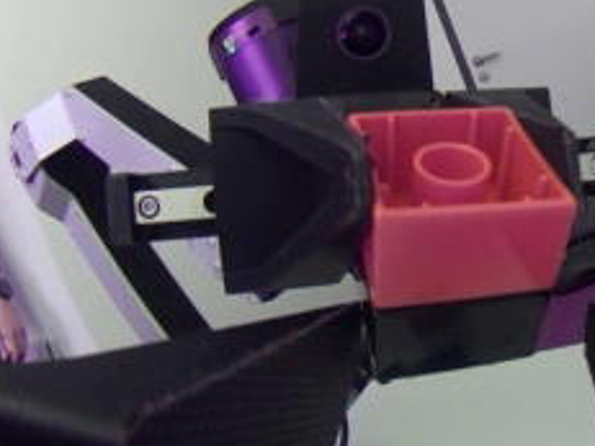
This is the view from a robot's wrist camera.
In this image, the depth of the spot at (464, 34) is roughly 260 centimetres.
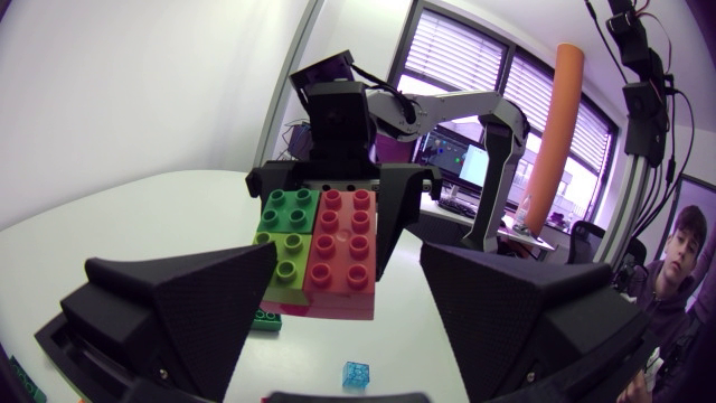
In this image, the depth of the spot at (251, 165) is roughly 138 centimetres.
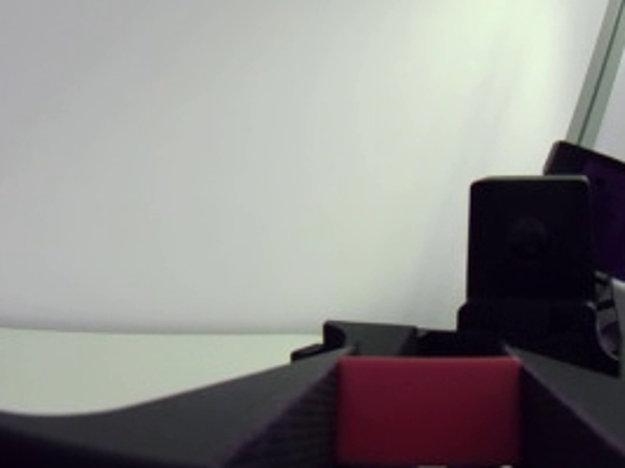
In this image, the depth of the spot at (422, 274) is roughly 114 centimetres.
